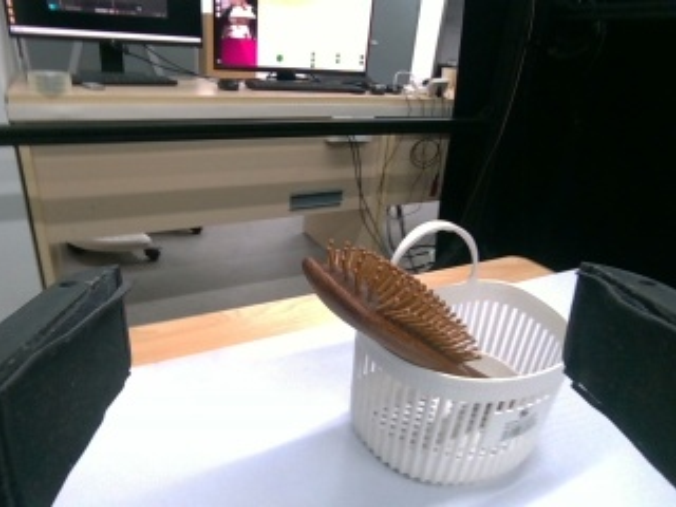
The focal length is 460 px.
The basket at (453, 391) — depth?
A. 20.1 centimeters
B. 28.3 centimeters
B

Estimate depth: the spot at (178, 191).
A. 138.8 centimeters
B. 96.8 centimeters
A

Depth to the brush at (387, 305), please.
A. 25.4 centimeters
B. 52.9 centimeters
A

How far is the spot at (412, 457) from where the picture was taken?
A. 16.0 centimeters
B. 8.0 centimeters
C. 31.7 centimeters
C

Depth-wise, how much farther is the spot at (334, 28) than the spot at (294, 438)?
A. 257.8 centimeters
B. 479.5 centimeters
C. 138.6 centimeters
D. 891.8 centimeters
C

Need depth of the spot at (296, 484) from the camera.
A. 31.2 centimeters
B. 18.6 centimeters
A

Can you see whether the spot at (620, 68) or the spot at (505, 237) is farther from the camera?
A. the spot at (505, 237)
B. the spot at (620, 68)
A

